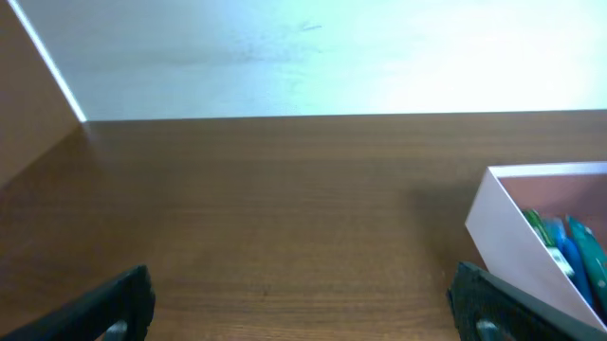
Q1. Relative to the gripper, how far over to the left or right is the green packet near x=591, y=251? Report lengths in centimeters.
A1. Right by 31.0 cm.

Q2. How far in the gripper's pointing direction does the green packet near x=591, y=251 lie beyond the fingertips? Report lengths in centimeters.
A2. ~18.7 cm.

